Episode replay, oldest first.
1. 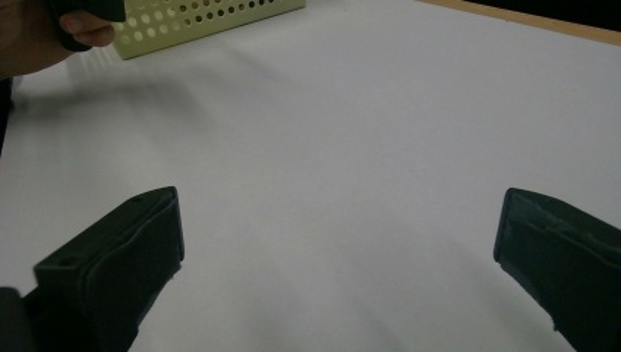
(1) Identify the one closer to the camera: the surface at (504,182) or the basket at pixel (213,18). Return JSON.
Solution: {"estimate": "surface at (504,182)"}
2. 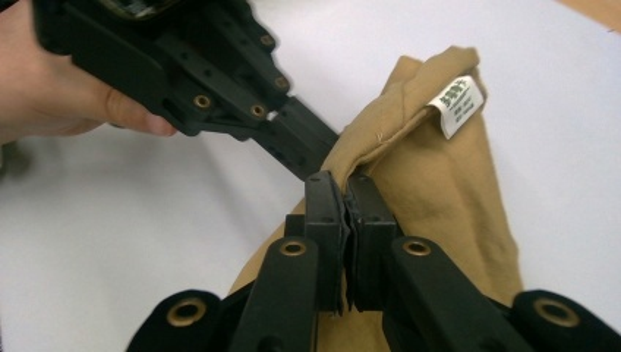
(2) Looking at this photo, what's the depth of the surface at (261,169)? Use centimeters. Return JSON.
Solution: {"estimate_cm": 22.9}
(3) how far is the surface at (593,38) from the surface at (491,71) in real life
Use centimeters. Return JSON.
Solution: {"estimate_cm": 10.2}
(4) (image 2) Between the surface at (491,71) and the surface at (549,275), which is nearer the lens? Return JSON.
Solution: {"estimate": "surface at (549,275)"}
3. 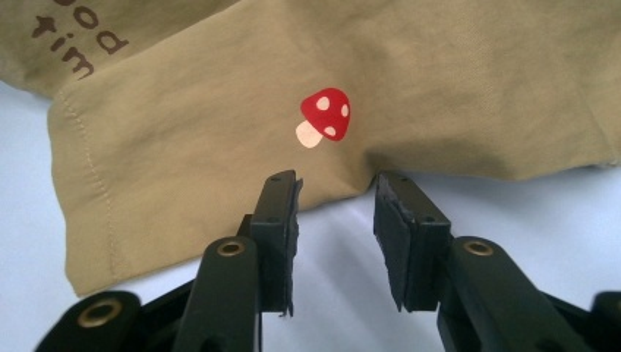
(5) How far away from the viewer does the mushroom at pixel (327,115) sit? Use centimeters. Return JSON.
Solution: {"estimate_cm": 14.6}
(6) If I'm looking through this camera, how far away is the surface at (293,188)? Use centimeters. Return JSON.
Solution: {"estimate_cm": 9.2}
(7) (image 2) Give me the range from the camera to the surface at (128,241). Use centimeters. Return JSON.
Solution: {"estimate_cm": 20.9}
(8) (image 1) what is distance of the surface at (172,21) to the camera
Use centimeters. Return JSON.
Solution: {"estimate_cm": 38.3}
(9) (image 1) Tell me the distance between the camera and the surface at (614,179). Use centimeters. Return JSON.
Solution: {"estimate_cm": 17.9}
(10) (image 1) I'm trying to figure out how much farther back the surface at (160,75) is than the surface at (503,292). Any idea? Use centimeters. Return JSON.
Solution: {"estimate_cm": 19.9}
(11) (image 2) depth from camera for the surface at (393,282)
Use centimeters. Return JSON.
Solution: {"estimate_cm": 6.7}
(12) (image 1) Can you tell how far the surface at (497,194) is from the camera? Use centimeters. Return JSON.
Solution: {"estimate_cm": 17.9}
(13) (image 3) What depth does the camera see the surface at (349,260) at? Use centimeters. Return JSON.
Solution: {"estimate_cm": 12.8}
